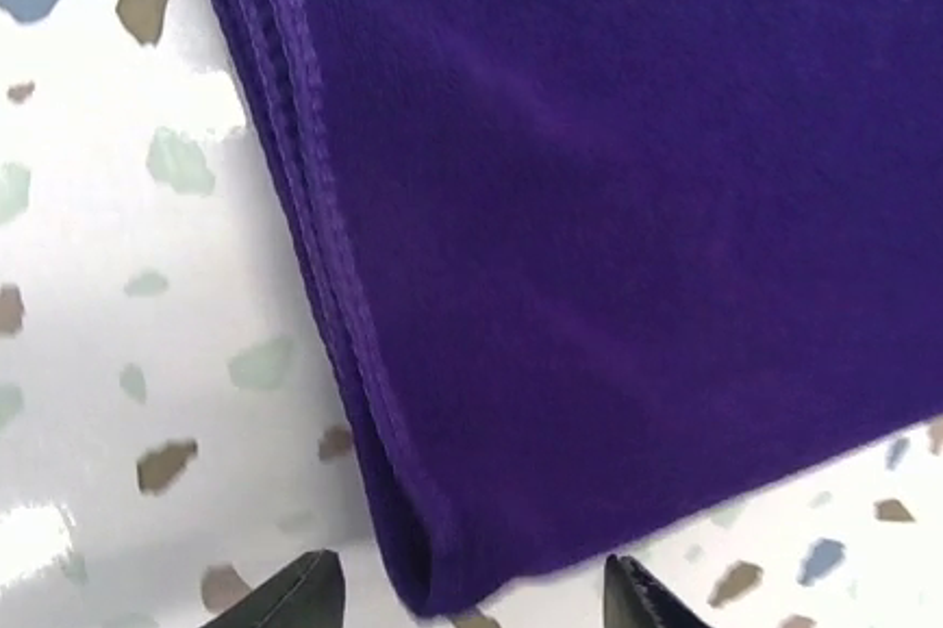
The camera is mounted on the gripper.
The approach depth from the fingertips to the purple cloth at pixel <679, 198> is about 100mm.
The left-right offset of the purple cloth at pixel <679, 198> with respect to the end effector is 49mm right.
